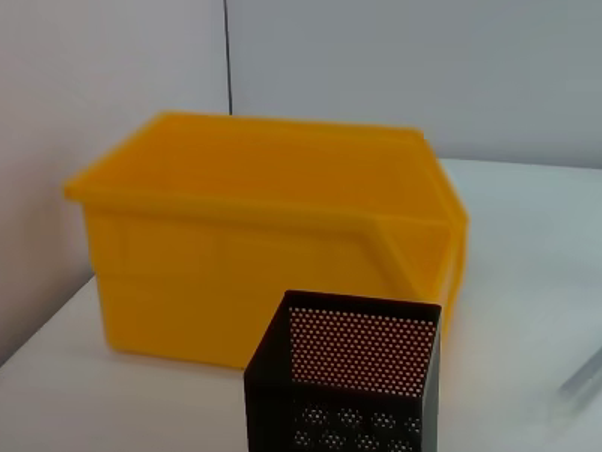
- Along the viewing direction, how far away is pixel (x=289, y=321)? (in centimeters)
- 42.7 cm
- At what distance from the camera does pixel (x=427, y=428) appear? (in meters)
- 0.372 m
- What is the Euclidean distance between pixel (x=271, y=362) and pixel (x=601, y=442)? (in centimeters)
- 20.6 cm
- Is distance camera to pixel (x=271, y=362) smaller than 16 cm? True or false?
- false
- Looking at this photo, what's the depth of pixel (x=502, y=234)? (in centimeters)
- 73.0 cm
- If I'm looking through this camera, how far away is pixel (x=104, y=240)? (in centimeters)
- 53.6 cm
